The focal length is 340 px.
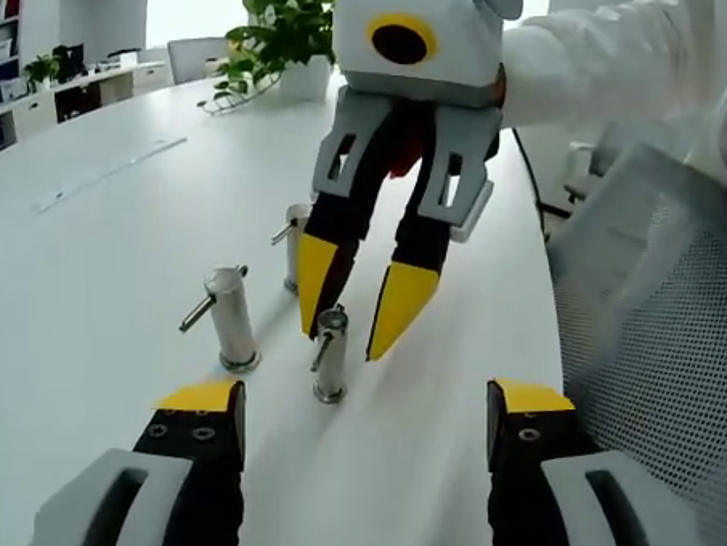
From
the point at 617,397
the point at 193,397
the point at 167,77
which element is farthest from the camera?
the point at 167,77

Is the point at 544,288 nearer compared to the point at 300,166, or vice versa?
the point at 544,288

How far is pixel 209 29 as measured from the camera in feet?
8.154

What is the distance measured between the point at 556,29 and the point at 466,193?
164 millimetres

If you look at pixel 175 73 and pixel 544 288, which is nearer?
pixel 544 288

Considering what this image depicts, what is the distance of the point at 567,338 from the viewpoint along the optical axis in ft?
0.915

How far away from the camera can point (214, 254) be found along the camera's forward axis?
0.272m

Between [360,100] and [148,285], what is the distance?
0.210 meters

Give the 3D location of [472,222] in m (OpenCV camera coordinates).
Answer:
(0.049, -0.022, 0.147)

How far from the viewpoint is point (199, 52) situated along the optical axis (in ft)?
4.281

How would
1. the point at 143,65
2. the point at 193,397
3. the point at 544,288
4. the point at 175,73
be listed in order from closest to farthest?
1. the point at 193,397
2. the point at 544,288
3. the point at 175,73
4. the point at 143,65

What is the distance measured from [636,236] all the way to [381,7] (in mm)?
297

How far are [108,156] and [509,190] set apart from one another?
0.652 meters

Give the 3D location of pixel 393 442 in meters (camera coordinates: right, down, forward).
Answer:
(0.016, 0.092, 0.168)

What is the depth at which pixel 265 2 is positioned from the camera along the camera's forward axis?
2.043ft

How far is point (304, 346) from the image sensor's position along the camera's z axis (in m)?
0.213

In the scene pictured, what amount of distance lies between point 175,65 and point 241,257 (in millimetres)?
1558

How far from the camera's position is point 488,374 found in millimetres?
209

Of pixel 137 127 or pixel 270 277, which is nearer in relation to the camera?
pixel 270 277

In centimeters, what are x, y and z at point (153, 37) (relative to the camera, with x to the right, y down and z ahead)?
(-250.7, -267.9, 270.6)

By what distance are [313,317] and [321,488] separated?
8.8 centimetres

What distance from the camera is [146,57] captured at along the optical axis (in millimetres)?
2810

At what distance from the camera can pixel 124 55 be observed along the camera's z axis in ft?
7.633
